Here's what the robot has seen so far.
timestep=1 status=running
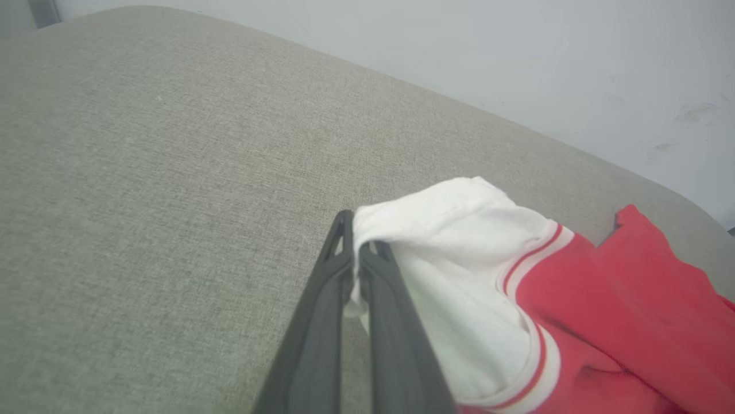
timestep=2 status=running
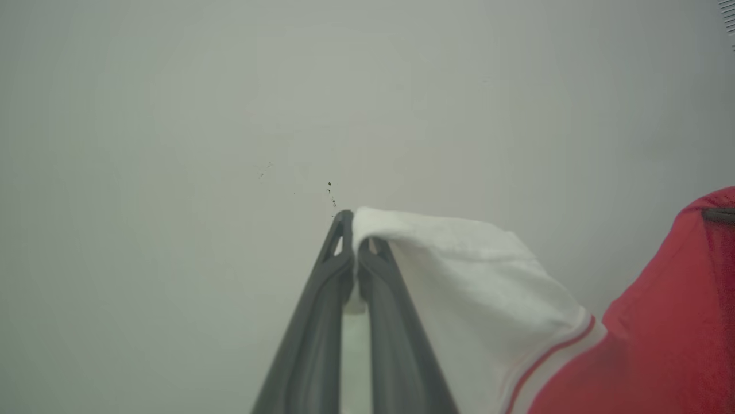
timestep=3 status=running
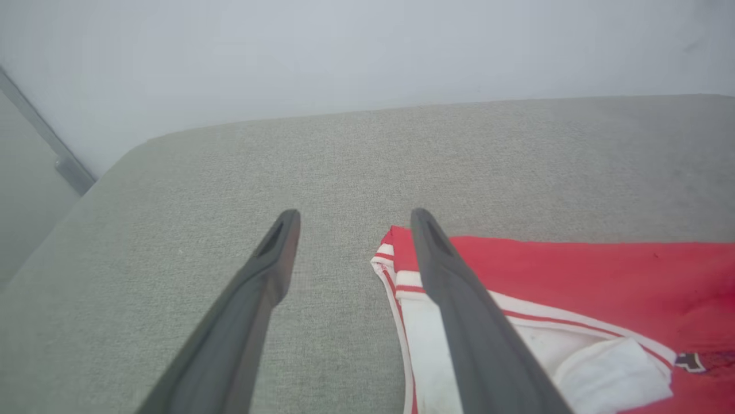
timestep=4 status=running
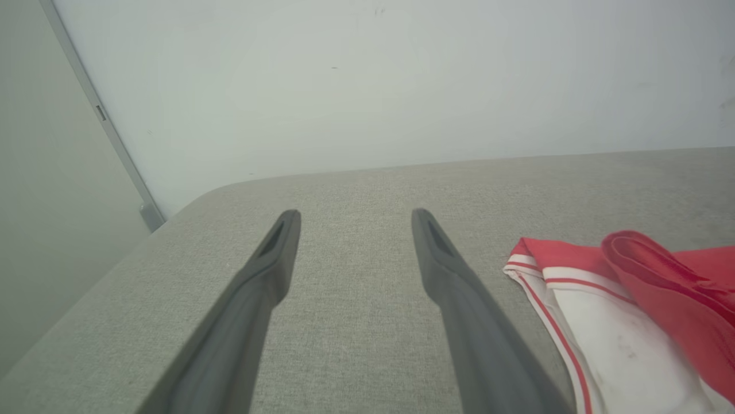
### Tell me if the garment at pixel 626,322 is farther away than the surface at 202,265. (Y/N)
N

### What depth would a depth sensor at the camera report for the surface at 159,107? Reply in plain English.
Close to 68.7cm.

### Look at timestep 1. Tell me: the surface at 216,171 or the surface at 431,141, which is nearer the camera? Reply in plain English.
That would be the surface at 216,171.

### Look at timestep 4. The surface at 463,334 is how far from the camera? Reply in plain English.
It's about 6.5cm away.

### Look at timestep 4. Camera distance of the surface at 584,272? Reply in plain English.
Close to 20.2cm.

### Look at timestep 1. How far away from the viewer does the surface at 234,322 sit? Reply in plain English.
14.1cm.

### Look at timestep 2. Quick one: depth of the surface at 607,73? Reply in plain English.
That's 43.5cm.

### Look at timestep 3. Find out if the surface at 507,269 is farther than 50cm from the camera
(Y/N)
N

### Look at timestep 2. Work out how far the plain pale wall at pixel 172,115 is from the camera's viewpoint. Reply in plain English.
Close to 36.5cm.

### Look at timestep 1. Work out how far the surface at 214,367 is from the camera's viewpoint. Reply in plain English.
Approximately 12.9cm.

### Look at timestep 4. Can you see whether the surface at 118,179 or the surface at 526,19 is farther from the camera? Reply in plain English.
The surface at 118,179.

